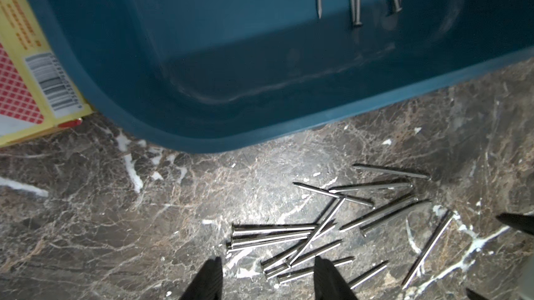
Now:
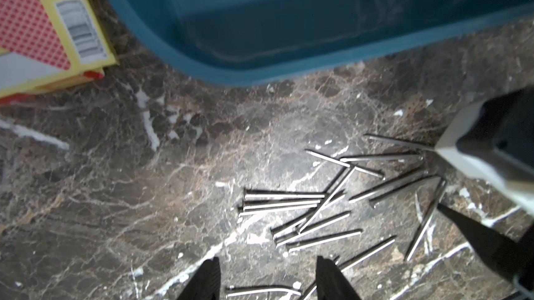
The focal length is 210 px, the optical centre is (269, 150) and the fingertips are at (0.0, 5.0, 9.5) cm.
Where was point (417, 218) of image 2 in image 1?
[408, 242]
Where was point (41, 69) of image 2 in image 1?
[12, 124]
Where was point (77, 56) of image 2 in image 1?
[50, 109]
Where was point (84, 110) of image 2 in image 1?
[62, 156]
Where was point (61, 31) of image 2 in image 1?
[31, 86]
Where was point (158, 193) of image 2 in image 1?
[143, 234]
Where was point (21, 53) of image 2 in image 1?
out of view
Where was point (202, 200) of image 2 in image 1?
[189, 238]
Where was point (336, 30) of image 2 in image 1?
[322, 66]
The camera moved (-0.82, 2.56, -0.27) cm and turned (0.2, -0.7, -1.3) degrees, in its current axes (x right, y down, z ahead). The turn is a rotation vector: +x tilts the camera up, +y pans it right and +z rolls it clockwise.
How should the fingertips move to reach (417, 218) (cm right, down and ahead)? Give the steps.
In image 1: (408, 242)
Lens distortion: small
Corrected for the turn = (408, 242) rotated by (-0.2, 0.7, 1.3) degrees = (410, 247)
Parallax in y = 247 - 218 = 29 px
Pixels from centre = 247 - 150 = 97 px
Depth = (focal length * move down - pixels from centre * move ahead) / parallax = (210 * 2.56 - 97 * (-0.27)) / 29 = (537.6 - (-26.19)) / 29 = 563.79 / 29 = 19.4 cm
Right of the camera ~ 13.7 cm
Down from the camera ~ 5.9 cm
Offset = (right, down, depth) - fingertips = (13.7, 5.9, 19.4) - (0.0, 5.0, 9.5) = (13.7, 0.9, 9.9) cm
Is that point where the fingertips would close? no
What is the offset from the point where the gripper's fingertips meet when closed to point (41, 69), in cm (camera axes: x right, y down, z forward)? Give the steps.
In image 1: (12, 124)
Lens distortion: small
Corrected for the turn = (12, 124) rotated by (-0.2, 0.7, 1.3) degrees = (19, 119)
Parallax in y = 119 - 69 = 50 px
Pixels from centre = 119 - 150 = -31 px
Depth = (focal length * move down - pixels from centre * move ahead) / parallax = (210 * 2.56 - (-31) * (-0.27)) / 50 = (537.6 - 8.37) / 50 = 529.23 / 50 = 10.6 cm
Right of the camera ~ -11.6 cm
Down from the camera ~ -3.8 cm
Offset = (right, down, depth) - fingertips = (-11.6, -3.8, 10.6) - (0.0, 5.0, 9.5) = (-11.6, -8.8, 1.1) cm
Is that point where the fingertips would close? no
